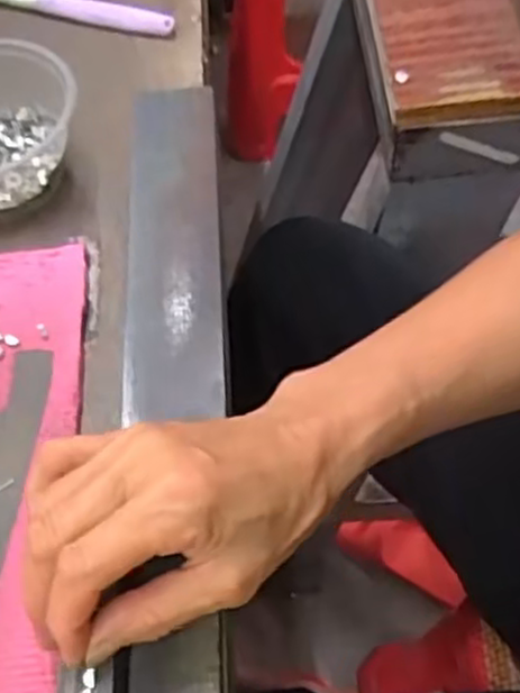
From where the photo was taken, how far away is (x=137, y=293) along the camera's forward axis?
42.8cm

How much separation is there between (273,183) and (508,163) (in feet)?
1.37

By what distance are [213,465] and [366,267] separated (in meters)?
0.37

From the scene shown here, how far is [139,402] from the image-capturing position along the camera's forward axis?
38.6 cm

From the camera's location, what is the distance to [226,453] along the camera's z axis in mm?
293

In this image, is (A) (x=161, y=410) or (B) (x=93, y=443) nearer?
(B) (x=93, y=443)

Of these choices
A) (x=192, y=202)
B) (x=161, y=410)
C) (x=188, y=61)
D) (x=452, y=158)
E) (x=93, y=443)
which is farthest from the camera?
(x=452, y=158)

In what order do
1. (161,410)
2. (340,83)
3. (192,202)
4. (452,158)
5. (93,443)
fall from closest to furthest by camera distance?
1. (93,443)
2. (161,410)
3. (192,202)
4. (452,158)
5. (340,83)

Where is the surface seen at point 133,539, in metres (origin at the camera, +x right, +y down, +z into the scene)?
(-0.042, 0.064, 0.267)

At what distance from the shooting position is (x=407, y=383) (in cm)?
33.7

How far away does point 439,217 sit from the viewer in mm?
630

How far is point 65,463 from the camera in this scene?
0.31m

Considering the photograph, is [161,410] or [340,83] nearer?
[161,410]

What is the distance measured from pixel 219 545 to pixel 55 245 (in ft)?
0.73

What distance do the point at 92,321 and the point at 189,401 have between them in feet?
0.24

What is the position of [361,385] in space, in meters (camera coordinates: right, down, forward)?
(0.041, 0.016, 0.337)

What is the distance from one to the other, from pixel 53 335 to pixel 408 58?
0.32 metres

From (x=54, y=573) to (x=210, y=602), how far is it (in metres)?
0.06

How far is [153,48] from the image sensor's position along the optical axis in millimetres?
541

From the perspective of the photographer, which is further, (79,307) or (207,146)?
(207,146)

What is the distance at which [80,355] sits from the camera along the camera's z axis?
402 millimetres

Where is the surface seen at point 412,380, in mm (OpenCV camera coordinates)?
(61, 14, 338)

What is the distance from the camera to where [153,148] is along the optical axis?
479 mm
